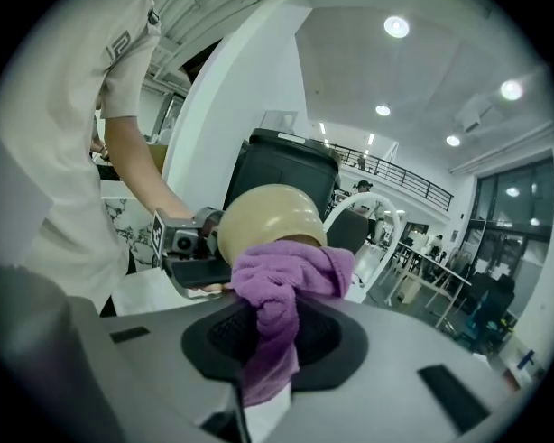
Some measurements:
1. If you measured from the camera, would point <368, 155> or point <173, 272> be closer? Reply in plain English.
Comparing point <368, 155> with point <173, 272>, the nearer to the camera is point <173, 272>.
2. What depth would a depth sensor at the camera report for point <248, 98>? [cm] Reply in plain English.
Point <248, 98> sits 46.6 cm from the camera.
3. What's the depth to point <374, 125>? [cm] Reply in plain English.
The distance between the lens and point <374, 125> is 330.7 cm.
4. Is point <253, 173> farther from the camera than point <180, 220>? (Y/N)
Y
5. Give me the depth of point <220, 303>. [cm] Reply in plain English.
Point <220, 303> lies at roughly 7.4 cm from the camera.
